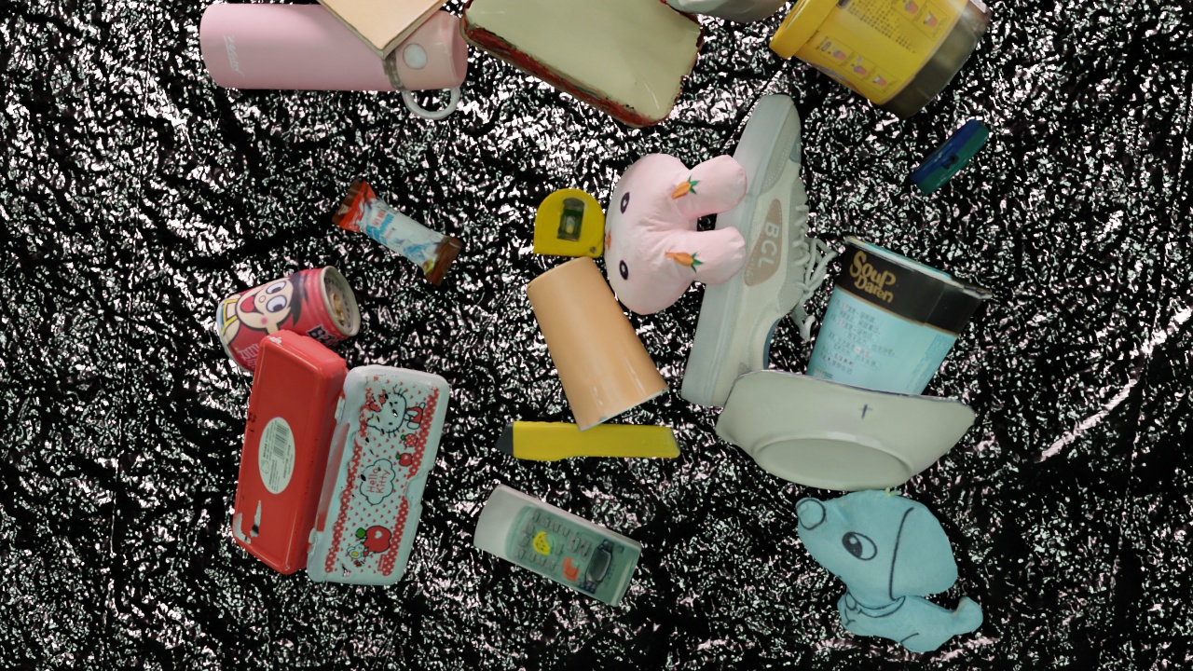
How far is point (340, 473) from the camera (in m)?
0.647
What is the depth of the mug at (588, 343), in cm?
67.2
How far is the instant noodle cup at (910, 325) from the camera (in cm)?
63.9
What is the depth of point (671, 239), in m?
0.598
